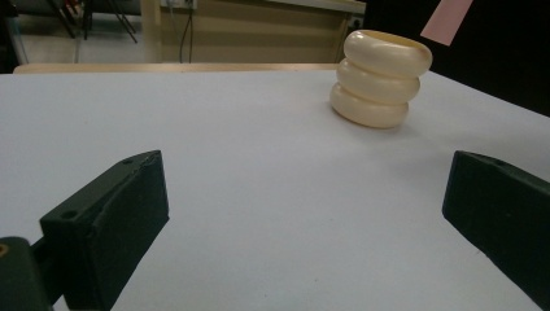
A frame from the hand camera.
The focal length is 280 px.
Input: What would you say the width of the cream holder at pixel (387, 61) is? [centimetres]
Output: 9.9 centimetres
